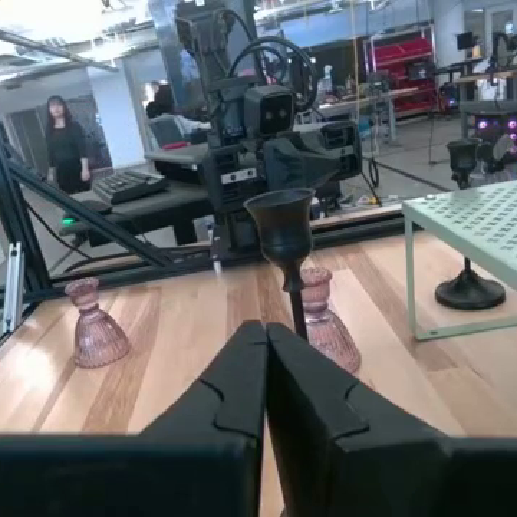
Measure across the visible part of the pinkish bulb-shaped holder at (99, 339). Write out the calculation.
True size ≈ 10.0 cm
Opposite edges: (77, 280), (105, 363)
Size in the image = √((105 - 77)² + (363 - 280)²) = 88 px
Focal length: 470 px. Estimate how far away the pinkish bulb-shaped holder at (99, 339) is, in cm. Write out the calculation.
Distance = focal length × true size / size in the image = 470 × 10.0 / 88 = 53.4 cm
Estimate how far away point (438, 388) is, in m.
0.376
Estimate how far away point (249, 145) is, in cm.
50.6
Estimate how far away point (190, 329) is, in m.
0.574
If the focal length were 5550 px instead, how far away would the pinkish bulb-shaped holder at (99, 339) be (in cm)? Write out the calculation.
Distance = focal length × true size / size in the image = 5550 × 10.0 / 88 = 630.7 cm
